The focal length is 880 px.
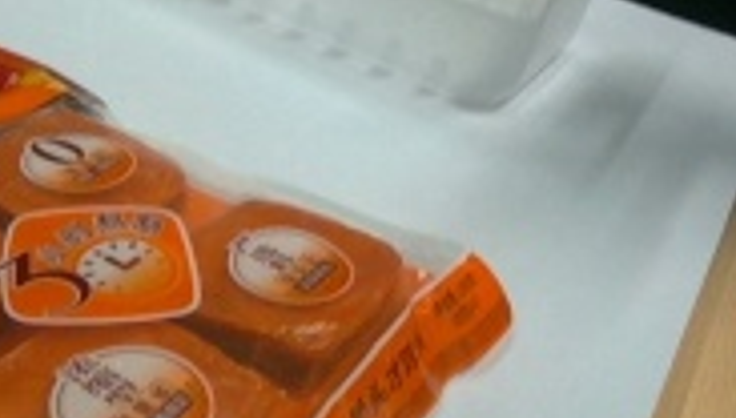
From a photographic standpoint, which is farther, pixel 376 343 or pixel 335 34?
pixel 335 34

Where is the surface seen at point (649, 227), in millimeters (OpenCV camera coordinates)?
(113, 6, 364)

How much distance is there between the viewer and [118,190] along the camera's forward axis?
261 mm

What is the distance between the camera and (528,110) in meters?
0.426

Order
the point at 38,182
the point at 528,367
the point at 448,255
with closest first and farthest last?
the point at 38,182
the point at 528,367
the point at 448,255

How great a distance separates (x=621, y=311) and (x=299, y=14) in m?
0.216

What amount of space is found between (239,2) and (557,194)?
19.5 centimetres

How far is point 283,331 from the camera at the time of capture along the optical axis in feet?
0.738

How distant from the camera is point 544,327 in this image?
0.297 meters

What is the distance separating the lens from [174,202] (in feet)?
0.864

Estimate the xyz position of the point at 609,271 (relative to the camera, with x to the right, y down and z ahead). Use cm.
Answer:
(8.8, 2.2, 33.3)

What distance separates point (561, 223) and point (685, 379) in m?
0.073

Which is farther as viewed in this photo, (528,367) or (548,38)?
(548,38)

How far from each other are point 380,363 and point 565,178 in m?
0.175

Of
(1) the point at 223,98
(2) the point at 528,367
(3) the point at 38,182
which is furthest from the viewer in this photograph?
(1) the point at 223,98

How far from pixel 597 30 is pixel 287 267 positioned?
360 mm

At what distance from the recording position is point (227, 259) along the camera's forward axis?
24.4 centimetres

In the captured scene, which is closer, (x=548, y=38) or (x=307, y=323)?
(x=307, y=323)

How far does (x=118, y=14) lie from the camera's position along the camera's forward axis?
16.43 inches

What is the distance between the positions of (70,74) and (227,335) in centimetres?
18.9

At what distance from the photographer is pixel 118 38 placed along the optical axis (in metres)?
0.396

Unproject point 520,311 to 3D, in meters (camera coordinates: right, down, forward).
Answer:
(0.051, 0.034, 0.302)

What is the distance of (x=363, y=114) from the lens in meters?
0.388
